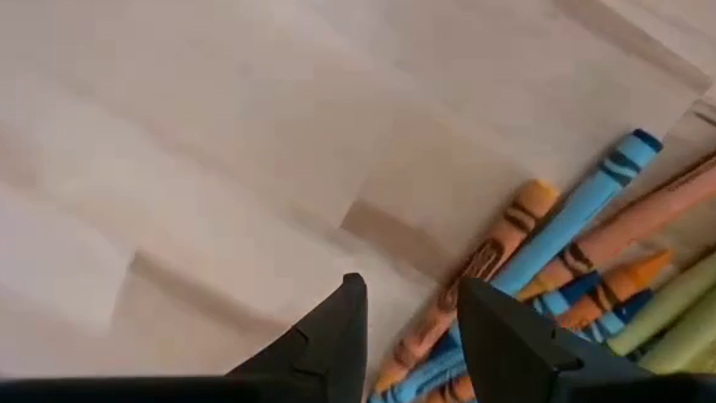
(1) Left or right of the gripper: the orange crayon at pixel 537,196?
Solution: Right.
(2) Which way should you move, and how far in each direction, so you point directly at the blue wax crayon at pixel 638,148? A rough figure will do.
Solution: 6 cm right, 4 cm up.
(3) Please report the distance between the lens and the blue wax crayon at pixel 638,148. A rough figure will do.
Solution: 11 cm.
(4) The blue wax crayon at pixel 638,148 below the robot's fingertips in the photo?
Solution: No.
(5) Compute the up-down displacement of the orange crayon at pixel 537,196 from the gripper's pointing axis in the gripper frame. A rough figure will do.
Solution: 2 cm up.
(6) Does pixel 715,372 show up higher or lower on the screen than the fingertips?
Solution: Lower.
